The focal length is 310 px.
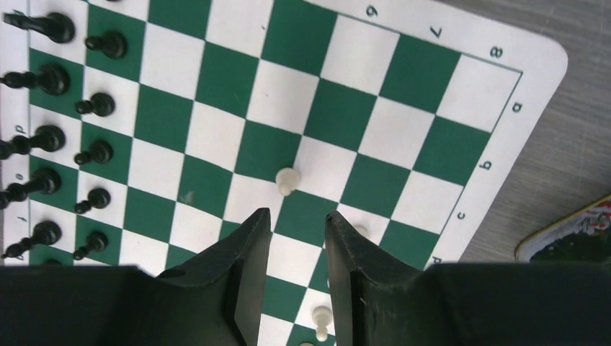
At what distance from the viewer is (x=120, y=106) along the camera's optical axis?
20.5cm

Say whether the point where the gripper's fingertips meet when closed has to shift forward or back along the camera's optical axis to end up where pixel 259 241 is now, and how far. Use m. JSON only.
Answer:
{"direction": "back", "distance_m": 0.040}

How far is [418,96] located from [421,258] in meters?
0.113

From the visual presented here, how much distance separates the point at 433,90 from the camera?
185 millimetres

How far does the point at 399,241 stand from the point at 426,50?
0.124 meters

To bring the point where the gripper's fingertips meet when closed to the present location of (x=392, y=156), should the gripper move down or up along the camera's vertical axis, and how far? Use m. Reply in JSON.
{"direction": "up", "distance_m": 0.031}

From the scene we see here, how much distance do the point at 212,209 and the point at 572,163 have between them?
9.32 inches

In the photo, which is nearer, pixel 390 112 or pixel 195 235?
pixel 390 112

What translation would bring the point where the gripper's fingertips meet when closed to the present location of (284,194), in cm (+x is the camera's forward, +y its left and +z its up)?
(6.1, 0.9, 0.6)

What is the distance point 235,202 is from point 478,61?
175 mm

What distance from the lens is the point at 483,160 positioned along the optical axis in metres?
0.196

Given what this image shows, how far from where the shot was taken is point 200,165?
213 millimetres

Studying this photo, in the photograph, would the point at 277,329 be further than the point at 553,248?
Yes

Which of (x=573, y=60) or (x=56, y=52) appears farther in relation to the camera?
(x=56, y=52)

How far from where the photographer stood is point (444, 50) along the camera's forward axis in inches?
6.99

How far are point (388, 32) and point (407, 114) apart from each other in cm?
4.8

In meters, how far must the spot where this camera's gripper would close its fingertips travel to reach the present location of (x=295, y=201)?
0.067

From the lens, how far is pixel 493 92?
182 mm

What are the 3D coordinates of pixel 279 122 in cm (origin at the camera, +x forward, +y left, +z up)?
(19.9, 1.4, 3.4)

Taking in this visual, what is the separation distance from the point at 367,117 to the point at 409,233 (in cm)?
8.6

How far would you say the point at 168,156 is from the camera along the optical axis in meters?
0.213

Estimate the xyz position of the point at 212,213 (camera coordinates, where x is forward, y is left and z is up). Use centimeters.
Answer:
(22.4, 6.4, -2.6)

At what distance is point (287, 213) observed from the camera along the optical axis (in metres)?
0.219

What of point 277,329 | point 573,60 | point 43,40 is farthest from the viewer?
point 277,329

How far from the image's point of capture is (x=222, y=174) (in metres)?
0.214

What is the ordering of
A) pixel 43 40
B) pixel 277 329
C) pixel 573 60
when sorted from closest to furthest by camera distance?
1. pixel 573 60
2. pixel 43 40
3. pixel 277 329

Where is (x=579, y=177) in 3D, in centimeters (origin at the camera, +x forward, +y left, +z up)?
(19.5, -17.6, 0.0)
